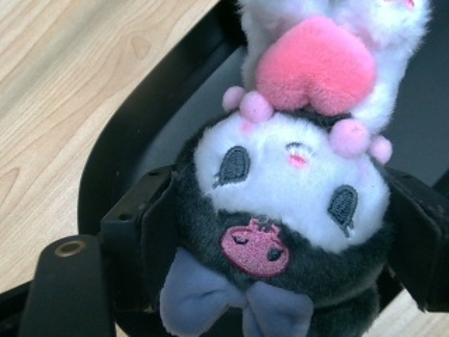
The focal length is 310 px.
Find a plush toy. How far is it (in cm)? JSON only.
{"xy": [281, 187], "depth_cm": 6.9}
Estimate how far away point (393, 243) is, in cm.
8.2
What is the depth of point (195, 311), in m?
0.078
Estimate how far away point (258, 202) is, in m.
0.070
